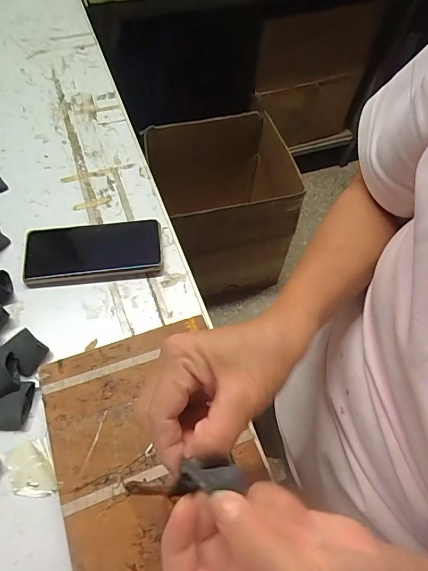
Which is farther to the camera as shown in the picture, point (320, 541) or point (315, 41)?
point (315, 41)

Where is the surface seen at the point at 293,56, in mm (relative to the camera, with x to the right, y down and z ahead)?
(247, -716, 1208)

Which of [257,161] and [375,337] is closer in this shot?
[375,337]

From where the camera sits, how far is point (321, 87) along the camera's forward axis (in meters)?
1.285

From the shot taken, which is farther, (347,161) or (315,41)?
(347,161)

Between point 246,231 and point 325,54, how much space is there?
0.659 m

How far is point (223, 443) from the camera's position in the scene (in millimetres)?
205

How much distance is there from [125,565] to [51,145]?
537mm

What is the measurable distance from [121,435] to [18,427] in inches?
4.02

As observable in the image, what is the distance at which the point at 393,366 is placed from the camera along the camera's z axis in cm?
27.1

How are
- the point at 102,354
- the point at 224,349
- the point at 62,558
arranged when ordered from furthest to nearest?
the point at 102,354, the point at 62,558, the point at 224,349

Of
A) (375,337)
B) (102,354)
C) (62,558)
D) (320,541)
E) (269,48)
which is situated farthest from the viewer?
(269,48)

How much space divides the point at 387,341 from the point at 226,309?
1039 millimetres

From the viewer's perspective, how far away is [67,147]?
58.3cm

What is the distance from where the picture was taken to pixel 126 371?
1.318 feet

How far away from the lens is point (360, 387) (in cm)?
31.0

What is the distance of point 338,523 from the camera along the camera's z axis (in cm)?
20.5

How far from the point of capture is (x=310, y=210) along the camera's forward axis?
1559mm

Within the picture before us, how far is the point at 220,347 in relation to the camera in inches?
8.85

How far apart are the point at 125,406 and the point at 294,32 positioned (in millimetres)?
1175

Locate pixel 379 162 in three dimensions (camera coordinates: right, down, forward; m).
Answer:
(0.128, -0.095, 0.301)

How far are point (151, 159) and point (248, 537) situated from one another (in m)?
1.083

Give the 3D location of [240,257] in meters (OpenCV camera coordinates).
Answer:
(0.078, -0.082, 1.148)
